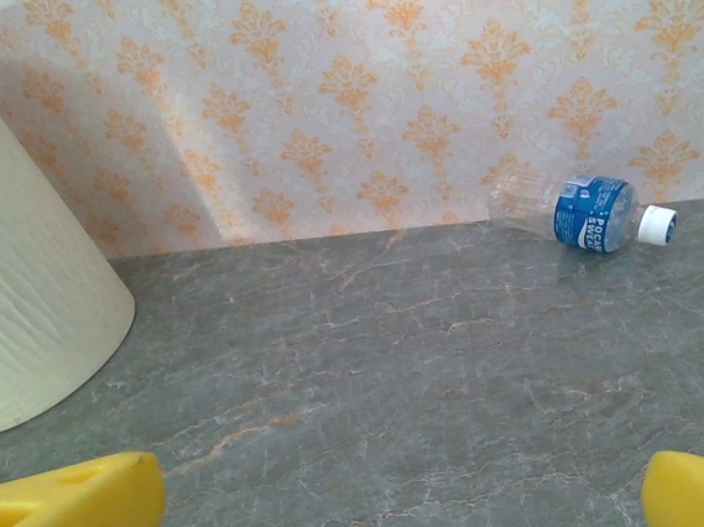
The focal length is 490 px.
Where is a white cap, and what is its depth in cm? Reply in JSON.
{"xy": [658, 223], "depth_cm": 38.4}
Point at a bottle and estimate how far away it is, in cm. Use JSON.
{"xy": [592, 213], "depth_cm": 40.0}
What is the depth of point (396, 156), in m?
0.511
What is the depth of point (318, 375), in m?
0.418
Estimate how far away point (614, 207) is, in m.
0.392
